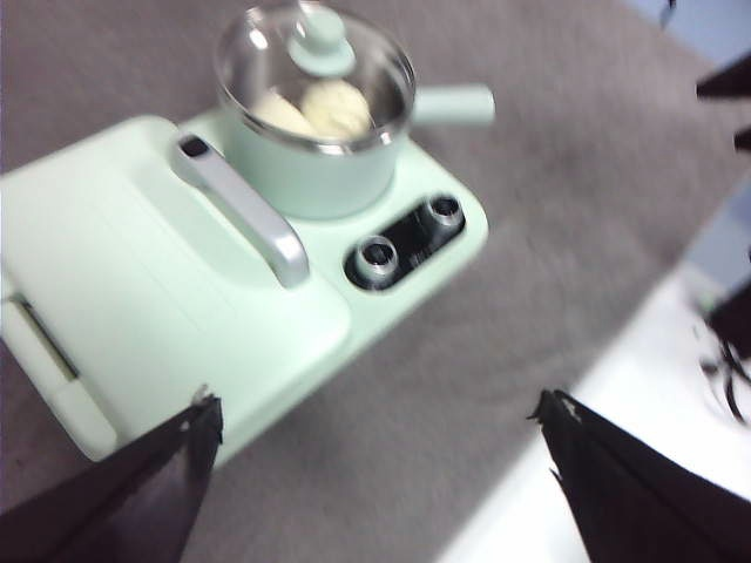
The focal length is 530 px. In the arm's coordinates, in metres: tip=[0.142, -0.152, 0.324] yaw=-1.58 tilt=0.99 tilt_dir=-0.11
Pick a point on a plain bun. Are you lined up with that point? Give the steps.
Plain bun: at (282, 114)
Where the gripper would land if it went straight down: below the image
Gap right in the image ≈ -0.058 m
Gap up in the image ≈ 0.300 m
Image right, in the arm's axes = (cos(yaw), sin(yaw)) = (cos(-1.58), sin(-1.58)) = (-0.009, -1.000)
Image up, in the arm's axes = (-sin(yaw), cos(yaw)) = (1.000, -0.009)
Move = gap right · image right + gap up · image up = -0.058 · (-0.009, -1.000) + 0.300 · (1.000, -0.009) = (0.301, 0.055) m
New position = tip + move = (0.142, -0.152) + (0.301, 0.055) = (0.443, -0.097) m
Length of the move = √(0.301² + 0.055²) = 0.306 m
Lined up (within 0.02 m)? 0.306 ≥ 0.02, so no
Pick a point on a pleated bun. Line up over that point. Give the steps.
Pleated bun: at (338, 107)
Where the gripper would land if it went straight down: below the image
Gap right in the image ≈ -0.015 m
Gap up in the image ≈ 0.319 m
Image right, in the arm's axes = (cos(yaw), sin(yaw)) = (cos(-1.58), sin(-1.58)) = (-0.009, -1.000)
Image up, in the arm's axes = (-sin(yaw), cos(yaw)) = (1.000, -0.009)
Move = gap right · image right + gap up · image up = -0.015 · (-0.009, -1.000) + 0.319 · (1.000, -0.009) = (0.319, 0.012) m
New position = tip + move = (0.142, -0.152) + (0.319, 0.012) = (0.461, -0.140) m
Length of the move = √(0.319² + 0.012²) = 0.319 m
Lined up before moving (within 0.02 m)? 0.319 ≥ 0.02, so no
